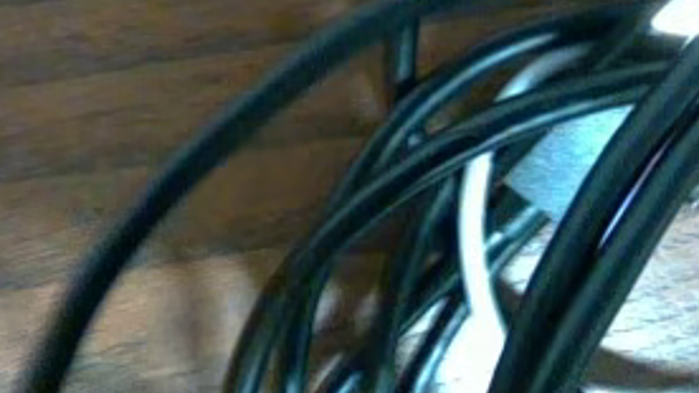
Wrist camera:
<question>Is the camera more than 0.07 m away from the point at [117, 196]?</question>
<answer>yes</answer>
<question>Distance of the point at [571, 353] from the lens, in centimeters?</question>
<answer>Roughly 8.2 cm.</answer>
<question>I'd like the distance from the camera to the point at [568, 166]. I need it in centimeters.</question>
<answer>Approximately 11.4 cm.</answer>
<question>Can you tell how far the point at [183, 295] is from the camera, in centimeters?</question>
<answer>12.9 cm.</answer>
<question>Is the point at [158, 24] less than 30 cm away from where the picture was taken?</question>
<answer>yes</answer>
